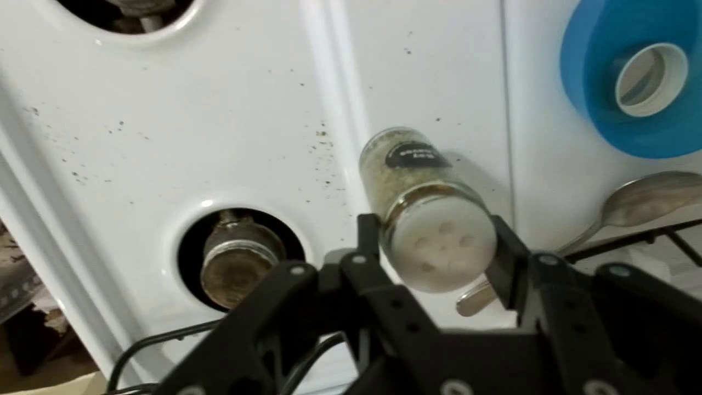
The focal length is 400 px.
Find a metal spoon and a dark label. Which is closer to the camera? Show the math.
Metal spoon: at (664, 191), depth ≈ 27.4 cm
Dark label: at (413, 154), depth ≈ 18.6 cm
Depths: 18.6 < 27.4
Closer to the camera: dark label
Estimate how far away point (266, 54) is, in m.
0.267
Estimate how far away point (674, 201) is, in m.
0.276
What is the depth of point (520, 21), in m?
0.246
